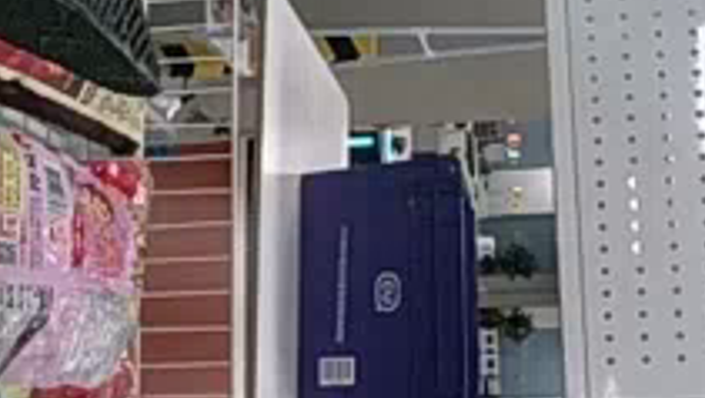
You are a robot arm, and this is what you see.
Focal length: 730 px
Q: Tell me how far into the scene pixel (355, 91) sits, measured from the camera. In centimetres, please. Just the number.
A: 283.9
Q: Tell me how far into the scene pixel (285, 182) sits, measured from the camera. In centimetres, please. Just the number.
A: 145.3
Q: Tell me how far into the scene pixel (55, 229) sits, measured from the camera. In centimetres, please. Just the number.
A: 41.0
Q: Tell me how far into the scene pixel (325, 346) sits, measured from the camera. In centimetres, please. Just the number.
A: 139.5
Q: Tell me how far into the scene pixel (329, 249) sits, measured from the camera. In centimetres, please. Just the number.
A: 144.8
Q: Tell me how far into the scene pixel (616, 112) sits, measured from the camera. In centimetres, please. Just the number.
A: 52.6
